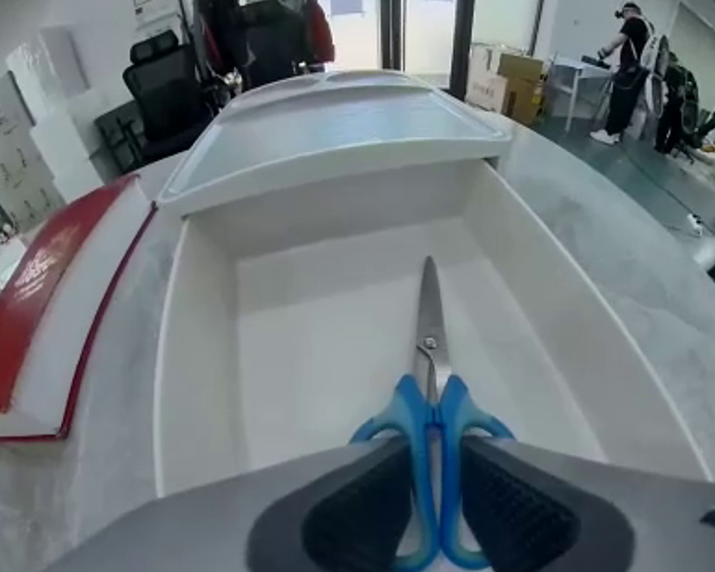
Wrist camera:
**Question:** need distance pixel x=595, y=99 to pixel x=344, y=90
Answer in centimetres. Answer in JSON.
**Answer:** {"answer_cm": 413.6}

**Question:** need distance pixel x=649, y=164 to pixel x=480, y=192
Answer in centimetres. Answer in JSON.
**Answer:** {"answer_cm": 350.7}

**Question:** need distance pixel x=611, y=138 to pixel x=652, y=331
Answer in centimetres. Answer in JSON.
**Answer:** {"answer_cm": 367.2}

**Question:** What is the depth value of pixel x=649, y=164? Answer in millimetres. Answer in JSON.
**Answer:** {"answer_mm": 1788}

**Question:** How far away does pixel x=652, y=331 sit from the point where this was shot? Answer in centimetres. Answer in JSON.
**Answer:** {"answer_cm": 12.0}

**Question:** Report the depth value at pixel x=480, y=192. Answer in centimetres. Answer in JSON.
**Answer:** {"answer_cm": 15.5}

